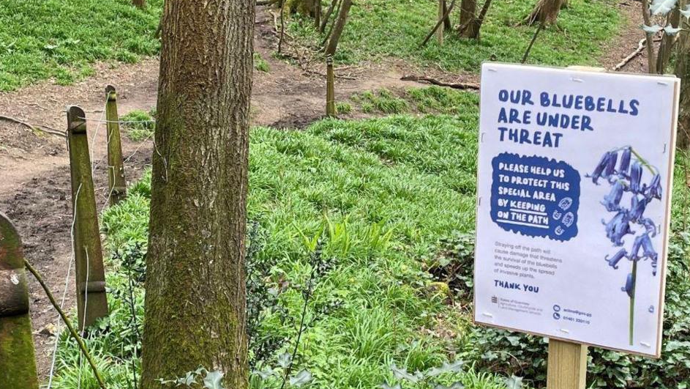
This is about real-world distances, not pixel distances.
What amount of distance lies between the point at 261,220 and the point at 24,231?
199 centimetres

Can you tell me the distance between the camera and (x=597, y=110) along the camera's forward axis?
2009 millimetres

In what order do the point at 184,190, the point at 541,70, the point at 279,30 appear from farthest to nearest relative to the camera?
the point at 279,30, the point at 184,190, the point at 541,70

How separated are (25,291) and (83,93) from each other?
36.8ft

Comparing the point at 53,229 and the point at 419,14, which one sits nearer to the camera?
the point at 53,229

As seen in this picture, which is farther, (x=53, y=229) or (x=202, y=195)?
(x=53, y=229)

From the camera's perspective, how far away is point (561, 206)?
2.09 m

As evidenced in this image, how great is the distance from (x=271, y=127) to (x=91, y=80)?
10.6 ft

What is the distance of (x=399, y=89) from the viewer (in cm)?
1655

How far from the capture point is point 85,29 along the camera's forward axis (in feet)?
48.1

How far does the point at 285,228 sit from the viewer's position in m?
6.86

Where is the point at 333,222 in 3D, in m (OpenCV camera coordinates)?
(-0.10, 0.23, 7.02)

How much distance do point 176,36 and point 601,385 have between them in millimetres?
3328

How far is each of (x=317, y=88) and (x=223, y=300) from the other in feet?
40.5

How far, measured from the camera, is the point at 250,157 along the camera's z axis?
9.23 metres

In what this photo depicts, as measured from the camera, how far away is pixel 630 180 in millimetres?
1991

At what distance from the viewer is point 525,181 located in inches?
83.9

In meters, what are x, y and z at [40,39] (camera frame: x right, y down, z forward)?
(-4.85, -2.45, 13.65)

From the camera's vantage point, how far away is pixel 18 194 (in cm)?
807

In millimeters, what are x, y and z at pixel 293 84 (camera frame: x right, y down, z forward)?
(-946, -2016, 15731)

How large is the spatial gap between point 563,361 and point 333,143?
29.1ft

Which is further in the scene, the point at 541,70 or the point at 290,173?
the point at 290,173

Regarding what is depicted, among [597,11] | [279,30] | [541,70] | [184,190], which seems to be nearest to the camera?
[541,70]
